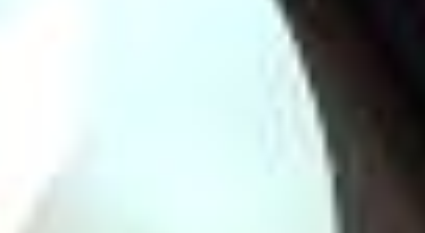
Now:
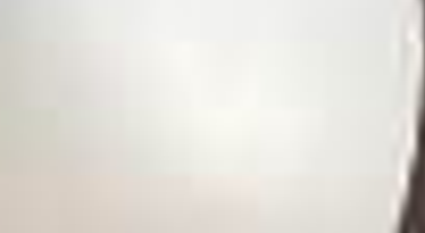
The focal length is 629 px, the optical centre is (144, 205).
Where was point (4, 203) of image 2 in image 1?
out of view
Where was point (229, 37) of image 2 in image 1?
[143, 201]
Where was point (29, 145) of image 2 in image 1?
out of view
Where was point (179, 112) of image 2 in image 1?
out of view
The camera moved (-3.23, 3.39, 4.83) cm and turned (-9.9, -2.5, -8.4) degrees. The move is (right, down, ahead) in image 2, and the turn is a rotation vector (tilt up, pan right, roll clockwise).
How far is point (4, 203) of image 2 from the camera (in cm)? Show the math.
In image 1: out of view, so can't triangulate
Estimated depth ≈ 37.8 cm
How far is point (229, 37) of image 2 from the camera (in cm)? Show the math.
In image 1: (143, 201)
Lens distortion: too large to triangulate
Estimated depth ≈ 43.5 cm
